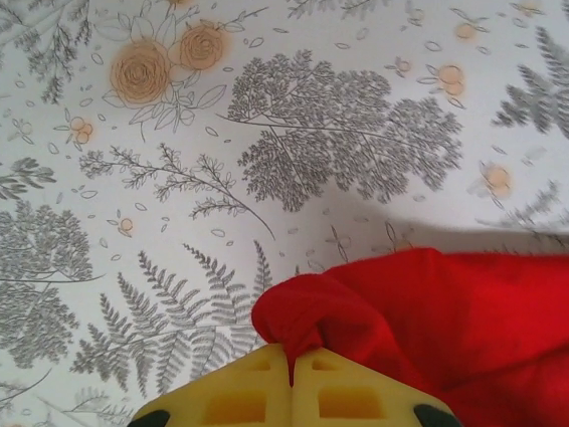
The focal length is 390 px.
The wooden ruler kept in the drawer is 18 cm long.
Which one is deeper in the image, the spot at pixel (293,37) or the spot near (461,332)? -> The more distant is the spot at pixel (293,37).
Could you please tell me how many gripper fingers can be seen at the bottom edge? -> Two gripper fingers
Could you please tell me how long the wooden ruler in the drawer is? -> 18 cm
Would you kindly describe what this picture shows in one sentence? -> A yellow gripper is pinching a piece of red cloth above a white surface printed with grey ferns, leafy sprigs and orange flowers.
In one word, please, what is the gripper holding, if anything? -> Cloth
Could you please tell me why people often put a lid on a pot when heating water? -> A lid keeps the heat in, so the water boils sooner.
